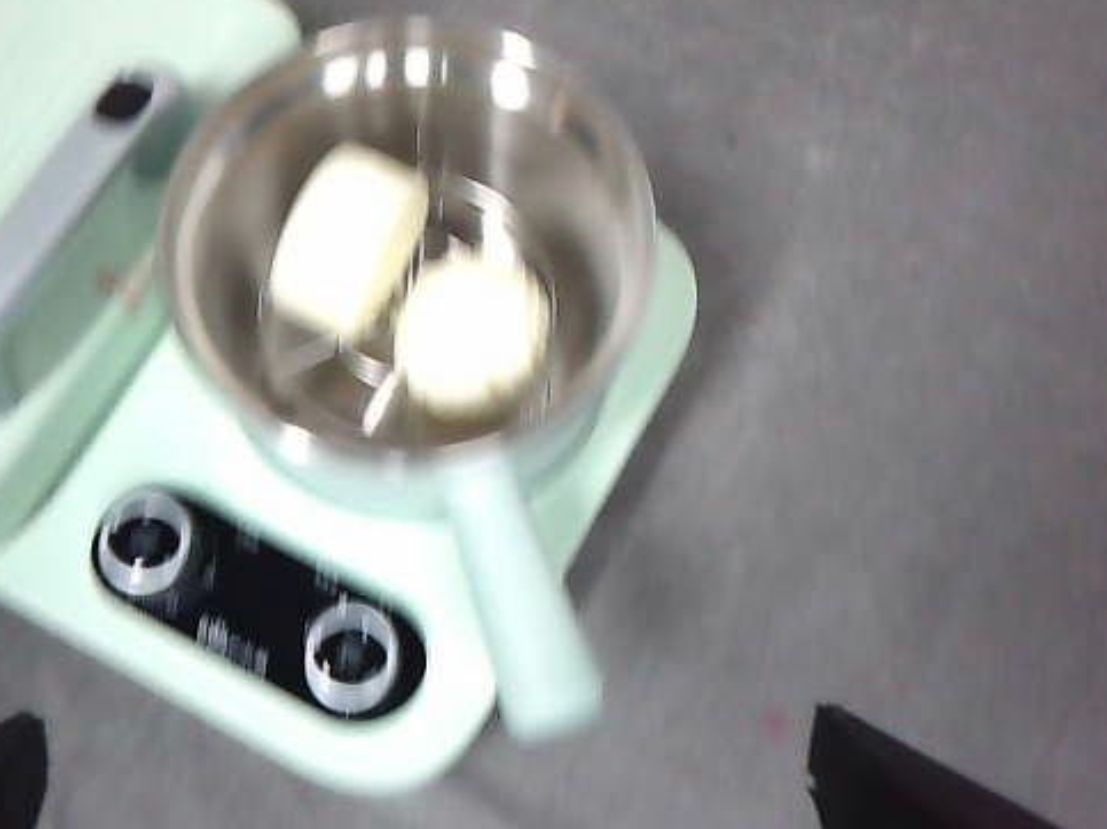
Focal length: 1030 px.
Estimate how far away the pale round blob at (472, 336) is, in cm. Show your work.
Actual size: about 5.4 cm
Edges: (472, 255), (472, 415)
Size in pixels = 415 - 255 = 160 px
Distance = focal length * actual size / size in pixels = 1030 * 5.4 / 160 = 34.8 cm
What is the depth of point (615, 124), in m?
0.323
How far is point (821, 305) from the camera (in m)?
0.465
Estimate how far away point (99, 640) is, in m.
0.381
